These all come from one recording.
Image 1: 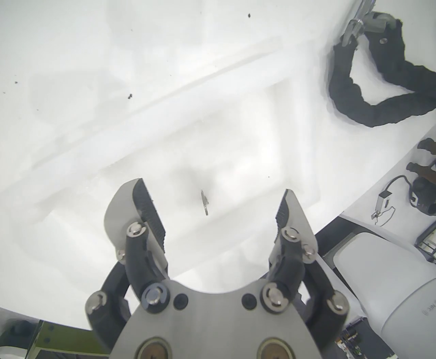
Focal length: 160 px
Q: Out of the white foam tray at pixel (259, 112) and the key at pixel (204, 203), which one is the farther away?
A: The key
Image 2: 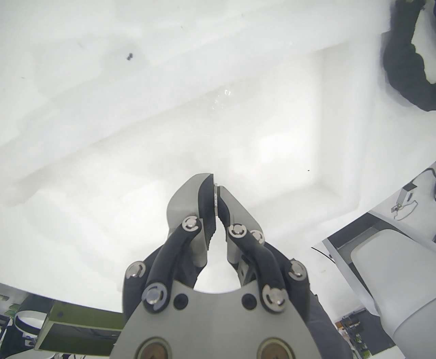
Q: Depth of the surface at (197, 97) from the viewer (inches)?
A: 4.6 in
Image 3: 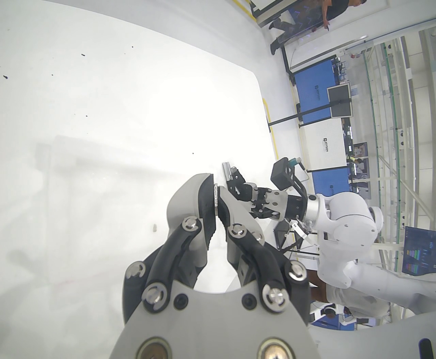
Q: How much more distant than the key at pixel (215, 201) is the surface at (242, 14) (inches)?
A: 86.9 in
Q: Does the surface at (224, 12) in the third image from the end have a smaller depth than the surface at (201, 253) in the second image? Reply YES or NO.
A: NO
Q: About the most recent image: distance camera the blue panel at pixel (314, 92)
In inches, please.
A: 138.0 in
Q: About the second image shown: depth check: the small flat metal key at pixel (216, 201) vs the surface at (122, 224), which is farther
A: The surface at (122, 224)
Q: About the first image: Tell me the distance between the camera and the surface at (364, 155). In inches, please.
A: 9.8 in
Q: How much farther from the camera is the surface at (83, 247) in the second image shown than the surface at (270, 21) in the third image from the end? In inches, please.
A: 1.9 in
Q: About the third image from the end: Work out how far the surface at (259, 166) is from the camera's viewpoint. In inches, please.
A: 7.3 in
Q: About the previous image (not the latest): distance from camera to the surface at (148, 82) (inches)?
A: 4.3 in
